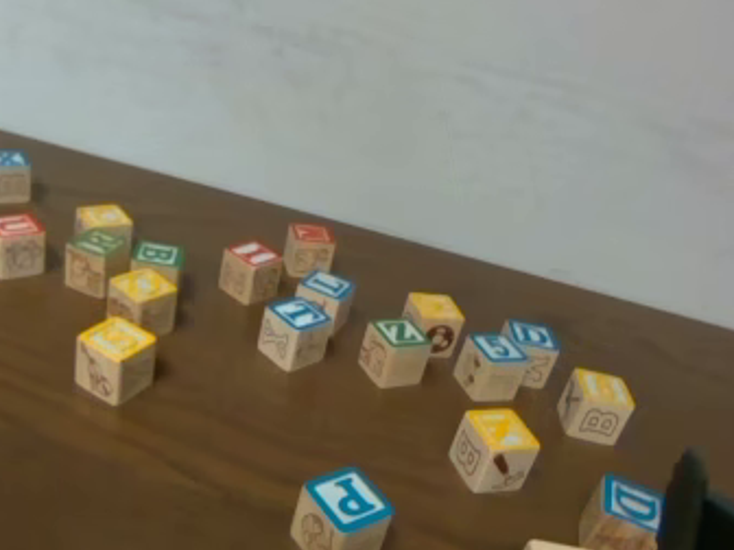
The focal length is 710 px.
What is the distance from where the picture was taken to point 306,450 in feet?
1.176

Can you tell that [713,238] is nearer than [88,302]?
No

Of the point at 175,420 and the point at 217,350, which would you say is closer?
the point at 175,420

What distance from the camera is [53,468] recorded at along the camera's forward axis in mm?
302

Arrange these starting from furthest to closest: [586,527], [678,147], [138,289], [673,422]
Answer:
[678,147], [673,422], [138,289], [586,527]

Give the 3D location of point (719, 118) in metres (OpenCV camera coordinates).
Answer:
(0.257, -0.114, 0.556)

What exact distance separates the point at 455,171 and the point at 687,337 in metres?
0.228

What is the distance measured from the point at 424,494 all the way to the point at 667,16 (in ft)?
1.269

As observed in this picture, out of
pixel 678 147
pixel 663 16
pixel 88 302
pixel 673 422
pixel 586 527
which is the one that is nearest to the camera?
pixel 586 527

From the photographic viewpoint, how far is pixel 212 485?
0.320 m

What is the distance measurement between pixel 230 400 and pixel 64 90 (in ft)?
1.255

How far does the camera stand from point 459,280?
58.3 cm

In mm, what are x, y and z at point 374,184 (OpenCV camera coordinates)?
(5, -76, 611)

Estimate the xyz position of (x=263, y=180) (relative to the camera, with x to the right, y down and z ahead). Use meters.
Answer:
(-0.092, -0.083, 0.622)

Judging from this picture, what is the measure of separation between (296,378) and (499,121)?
284 millimetres

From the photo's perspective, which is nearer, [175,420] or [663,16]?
[175,420]

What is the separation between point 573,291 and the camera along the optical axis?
2.023 feet

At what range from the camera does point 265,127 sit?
1.974ft

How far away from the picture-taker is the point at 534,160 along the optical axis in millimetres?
585

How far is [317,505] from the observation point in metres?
0.286

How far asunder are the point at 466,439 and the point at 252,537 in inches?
4.91

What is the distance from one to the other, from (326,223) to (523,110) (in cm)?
18.2

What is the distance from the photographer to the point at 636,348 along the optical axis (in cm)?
55.5
